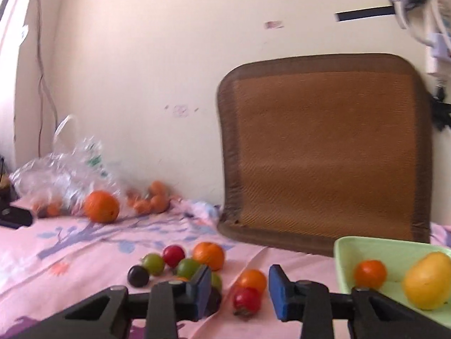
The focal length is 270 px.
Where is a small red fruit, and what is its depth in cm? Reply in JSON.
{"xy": [247, 299], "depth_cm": 23.7}
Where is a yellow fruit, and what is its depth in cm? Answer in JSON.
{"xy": [429, 280], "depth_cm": 20.4}
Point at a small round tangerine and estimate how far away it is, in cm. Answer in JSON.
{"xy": [370, 273], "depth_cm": 26.2}
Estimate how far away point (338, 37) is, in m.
0.379
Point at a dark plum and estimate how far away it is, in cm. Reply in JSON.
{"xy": [137, 276], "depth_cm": 27.5}
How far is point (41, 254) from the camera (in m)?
0.316
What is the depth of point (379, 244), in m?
0.295
